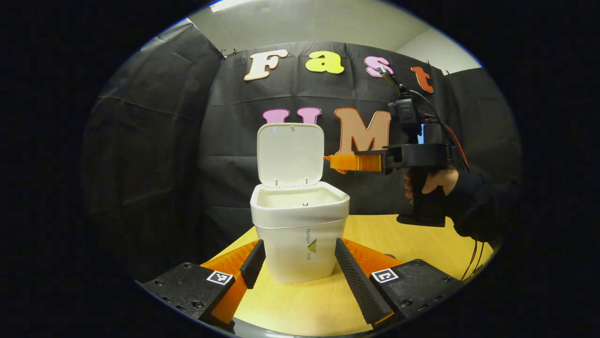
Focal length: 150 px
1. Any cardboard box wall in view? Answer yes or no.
no
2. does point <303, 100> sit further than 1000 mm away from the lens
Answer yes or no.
no
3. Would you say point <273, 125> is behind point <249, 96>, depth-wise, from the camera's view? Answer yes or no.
no
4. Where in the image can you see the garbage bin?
<300, 234>
